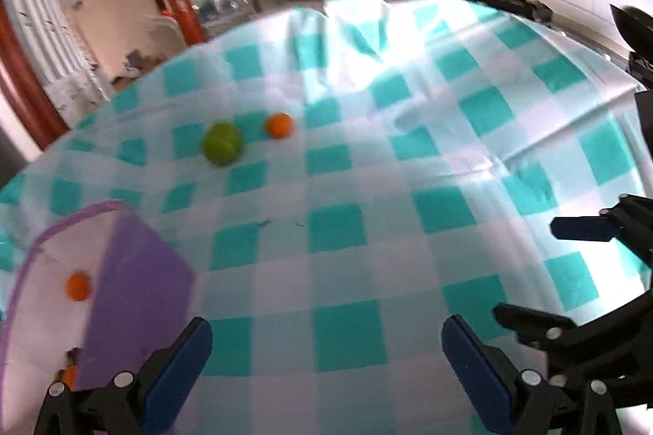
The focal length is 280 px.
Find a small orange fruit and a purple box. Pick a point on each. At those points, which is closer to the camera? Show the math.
Small orange fruit: pixel (279, 125), depth ≈ 38.5 cm
Purple box: pixel (134, 287), depth ≈ 18.7 cm
Comparison: 18.7 < 38.5
Closer to the camera: purple box
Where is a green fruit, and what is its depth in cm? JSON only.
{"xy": [221, 142], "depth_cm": 36.2}
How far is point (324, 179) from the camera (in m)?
0.33
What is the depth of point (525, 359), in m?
0.17
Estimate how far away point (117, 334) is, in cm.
15.6
